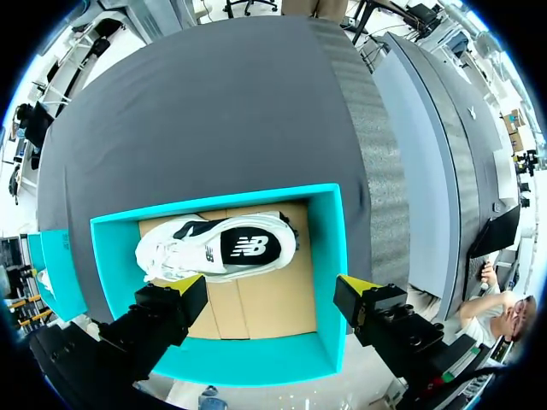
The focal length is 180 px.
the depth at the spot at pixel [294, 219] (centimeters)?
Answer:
I'd estimate 32.5 cm.
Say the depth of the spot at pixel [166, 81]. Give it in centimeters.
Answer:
I'd estimate 32.6 cm.
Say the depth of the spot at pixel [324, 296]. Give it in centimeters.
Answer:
Approximately 26.2 cm.
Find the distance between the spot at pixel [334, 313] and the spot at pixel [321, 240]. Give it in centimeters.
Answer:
About 11.2 cm.
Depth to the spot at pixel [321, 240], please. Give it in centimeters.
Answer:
Somewhere near 25.7 cm.
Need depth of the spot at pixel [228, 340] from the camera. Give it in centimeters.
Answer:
I'd estimate 31.0 cm.
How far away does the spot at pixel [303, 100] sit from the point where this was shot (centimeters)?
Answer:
It's 33.6 cm away.
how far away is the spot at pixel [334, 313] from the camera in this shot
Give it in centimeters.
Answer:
21.5 cm from the camera.
